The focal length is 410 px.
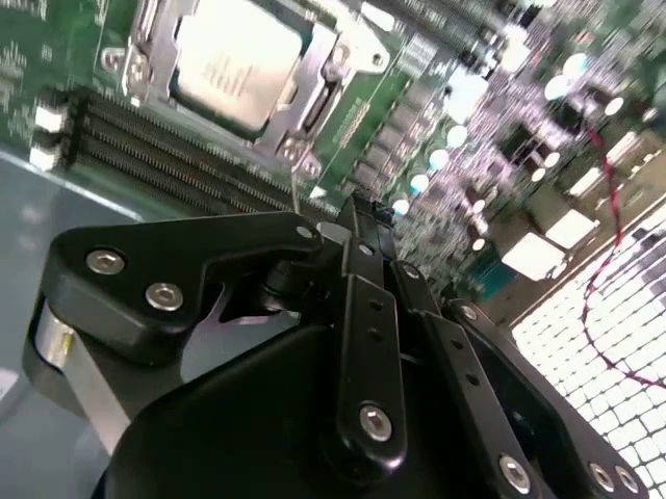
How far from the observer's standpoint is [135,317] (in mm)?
65

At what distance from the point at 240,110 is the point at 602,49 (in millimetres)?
145

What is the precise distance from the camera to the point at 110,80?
0.17 metres

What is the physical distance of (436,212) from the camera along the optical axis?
0.671 ft

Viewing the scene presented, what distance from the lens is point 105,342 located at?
0.227 ft

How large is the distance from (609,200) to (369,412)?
0.545 ft

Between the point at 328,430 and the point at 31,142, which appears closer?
the point at 328,430

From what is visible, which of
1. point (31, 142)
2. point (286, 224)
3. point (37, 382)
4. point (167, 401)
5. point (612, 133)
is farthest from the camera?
point (31, 142)

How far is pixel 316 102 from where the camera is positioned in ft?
0.56

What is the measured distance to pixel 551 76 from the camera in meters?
0.16

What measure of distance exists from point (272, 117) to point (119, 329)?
127 millimetres

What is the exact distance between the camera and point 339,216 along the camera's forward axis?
0.504 ft

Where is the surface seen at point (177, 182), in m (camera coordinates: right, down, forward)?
(-0.075, -0.032, 0.200)

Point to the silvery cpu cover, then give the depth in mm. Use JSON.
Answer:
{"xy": [312, 83], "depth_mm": 166}

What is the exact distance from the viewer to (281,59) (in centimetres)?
16.0

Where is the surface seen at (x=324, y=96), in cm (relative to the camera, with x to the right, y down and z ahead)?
(-0.3, -6.2, 17.0)

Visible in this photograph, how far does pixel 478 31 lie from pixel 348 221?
8.8 cm

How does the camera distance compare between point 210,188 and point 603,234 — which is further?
point 210,188
